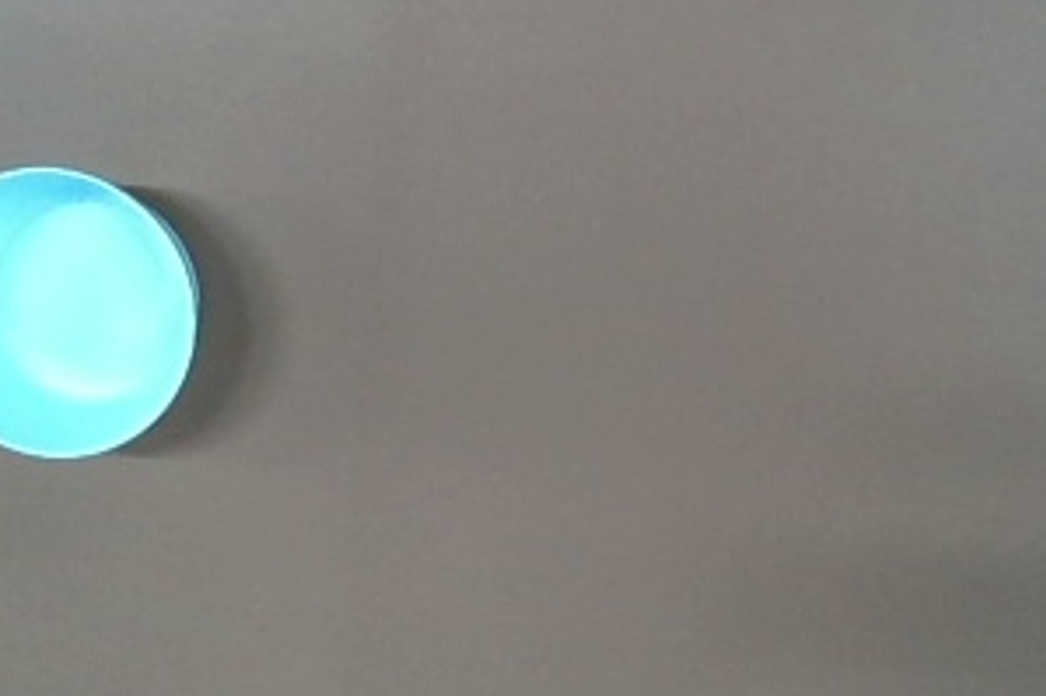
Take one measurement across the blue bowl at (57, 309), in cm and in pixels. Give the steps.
Real size ≈ 11.8 cm
Opposite edges: (54, 169), (54, 456)
Size in pixels = 456 - 169 = 287 px
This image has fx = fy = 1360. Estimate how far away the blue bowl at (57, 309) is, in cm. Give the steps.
Distance = focal length · real size / size in pixels = 1360 · 11.8 / 287 = 55.9 cm
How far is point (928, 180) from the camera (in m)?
0.551
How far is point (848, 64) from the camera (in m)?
0.547
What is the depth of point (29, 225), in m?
0.572
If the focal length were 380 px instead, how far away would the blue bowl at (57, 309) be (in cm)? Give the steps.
Distance = focal length · real size / size in pixels = 380 · 11.8 / 287 = 15.6 cm
